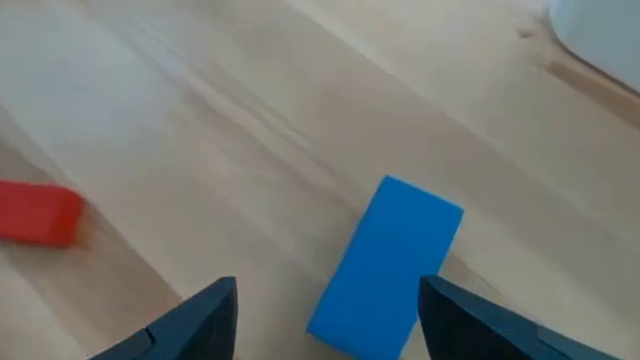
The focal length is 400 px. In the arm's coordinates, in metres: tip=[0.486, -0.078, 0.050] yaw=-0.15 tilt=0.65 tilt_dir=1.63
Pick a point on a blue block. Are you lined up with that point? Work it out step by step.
Blue block: at (386, 272)
Spot straight below the gripper: (338, 299)
Gap right in the picture ≈ 0.016 m
Gap up in the picture ≈ 0.008 m
Picture right, in the arm's axes = (cos(yaw), sin(yaw)) = (cos(-0.15), sin(-0.15)) = (0.989, -0.149)
Picture up, in the arm's axes = (-sin(yaw), cos(yaw)) = (0.149, 0.989)
Move = gap right × picture right + gap up × picture up = 0.016 × (0.989, -0.149) + 0.008 × (0.149, 0.989) = (0.017, 0.006) m
New position = tip + move = (0.486, -0.078) + (0.017, 0.006) = (0.503, -0.072) m
Length of the move = √(0.017² + 0.006²) = 0.018 m
Lined up (within 0.02 m)? 0.018 < 0.02, so yes
